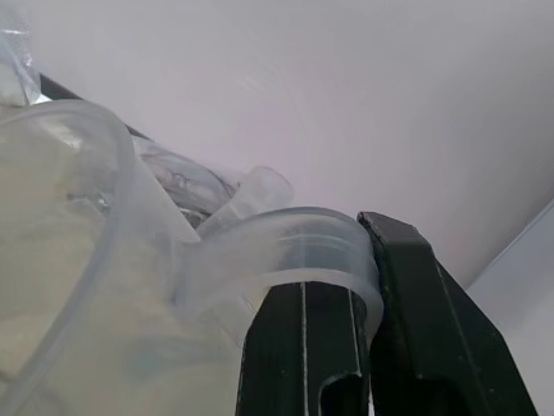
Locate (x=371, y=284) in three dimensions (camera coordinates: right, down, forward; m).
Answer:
(0.013, 0.011, 0.071)

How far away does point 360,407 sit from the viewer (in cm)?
6.2

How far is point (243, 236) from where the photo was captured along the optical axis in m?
0.081

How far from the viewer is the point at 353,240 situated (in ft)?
0.257

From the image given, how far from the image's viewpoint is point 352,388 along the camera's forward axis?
6.1 cm

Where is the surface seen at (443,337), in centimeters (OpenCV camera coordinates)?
(2.1, 1.6, 6.4)

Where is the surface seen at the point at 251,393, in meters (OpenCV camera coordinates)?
(-0.003, 0.022, 0.059)

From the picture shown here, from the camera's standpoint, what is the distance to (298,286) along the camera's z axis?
0.070m

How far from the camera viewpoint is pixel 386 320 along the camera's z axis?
0.069 m

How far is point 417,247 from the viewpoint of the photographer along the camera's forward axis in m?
0.078

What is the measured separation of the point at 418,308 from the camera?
2.63 inches

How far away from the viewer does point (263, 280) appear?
0.073 m

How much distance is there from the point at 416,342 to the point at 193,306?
0.034 metres
